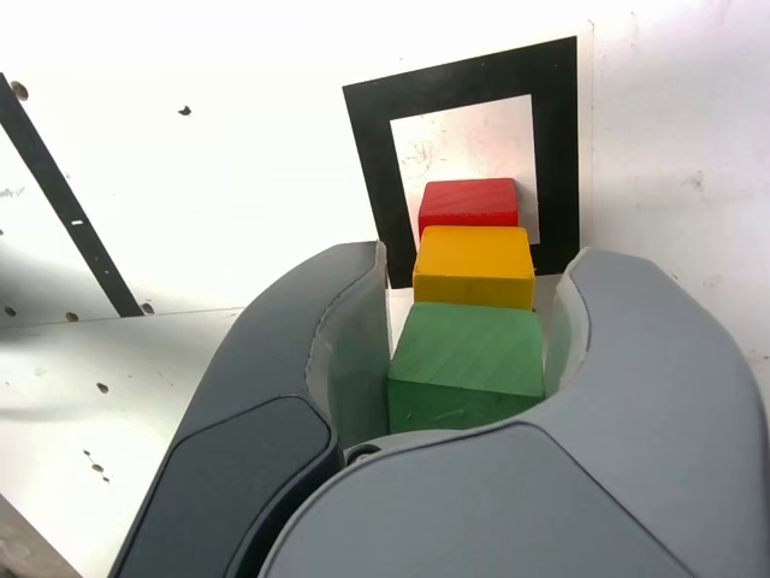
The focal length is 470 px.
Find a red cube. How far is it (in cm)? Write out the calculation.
Position in the image: (469, 202)
Endpoints: (419, 209), (517, 198)
Size in the image = sqrt((517 - 419)**2 + (209 - 198)**2) = 99 px
Real size ~ 4.1 cm
Depth = focal length * real size / size in the image = 470 * 4.1 / 99 = 19.5 cm
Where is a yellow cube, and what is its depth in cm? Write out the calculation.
Position in the image: (475, 266)
Endpoints: (415, 265), (532, 268)
Size in the image = sqrt((532 - 415)**2 + (268 - 265)**2) = 117 px
Real size ~ 3.9 cm
Depth = focal length * real size / size in the image = 470 * 3.9 / 117 = 15.7 cm
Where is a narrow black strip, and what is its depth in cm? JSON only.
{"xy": [60, 194], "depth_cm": 26.7}
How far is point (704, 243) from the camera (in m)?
0.214
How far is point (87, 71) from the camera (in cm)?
22.5
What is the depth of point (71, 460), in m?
0.426
